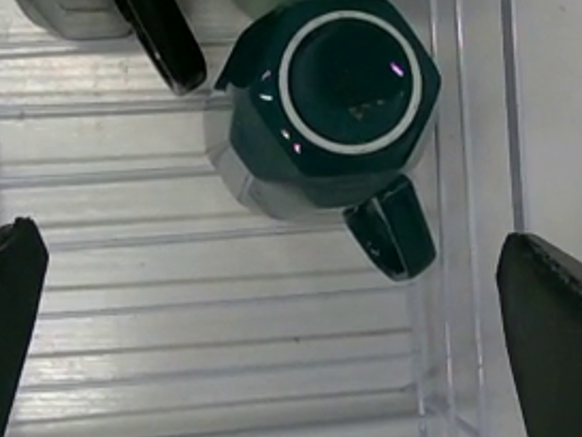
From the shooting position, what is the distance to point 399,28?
270mm

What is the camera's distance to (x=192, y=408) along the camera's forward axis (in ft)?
1.307

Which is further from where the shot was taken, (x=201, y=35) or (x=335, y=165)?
(x=201, y=35)

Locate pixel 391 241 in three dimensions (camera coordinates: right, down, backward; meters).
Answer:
(0.038, 0.008, -0.314)

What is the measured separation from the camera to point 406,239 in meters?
0.313

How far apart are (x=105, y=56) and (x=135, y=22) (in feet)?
0.281

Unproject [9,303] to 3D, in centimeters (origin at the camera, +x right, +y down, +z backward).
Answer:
(-4.5, 1.3, -13.6)

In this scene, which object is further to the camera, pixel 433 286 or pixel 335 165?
pixel 433 286

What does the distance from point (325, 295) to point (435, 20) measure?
0.142 metres

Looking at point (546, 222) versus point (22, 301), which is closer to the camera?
point (22, 301)

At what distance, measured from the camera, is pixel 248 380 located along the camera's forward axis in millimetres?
400

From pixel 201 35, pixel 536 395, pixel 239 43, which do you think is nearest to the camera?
pixel 536 395

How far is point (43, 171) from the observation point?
0.383 m

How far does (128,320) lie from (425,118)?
0.615ft

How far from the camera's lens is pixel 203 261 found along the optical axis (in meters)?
0.394

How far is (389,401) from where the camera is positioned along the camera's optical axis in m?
0.408

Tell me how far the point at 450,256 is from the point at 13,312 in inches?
11.56

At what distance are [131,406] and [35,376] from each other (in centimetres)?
4.6

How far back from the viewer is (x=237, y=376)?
1.310 feet

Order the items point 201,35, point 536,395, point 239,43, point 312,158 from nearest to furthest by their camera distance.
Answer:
point 536,395 → point 312,158 → point 239,43 → point 201,35

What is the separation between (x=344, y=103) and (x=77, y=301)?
18.5cm

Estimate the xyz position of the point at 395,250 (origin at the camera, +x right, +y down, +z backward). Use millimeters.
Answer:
(40, 12, -319)

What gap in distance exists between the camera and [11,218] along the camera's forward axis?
38.3 cm
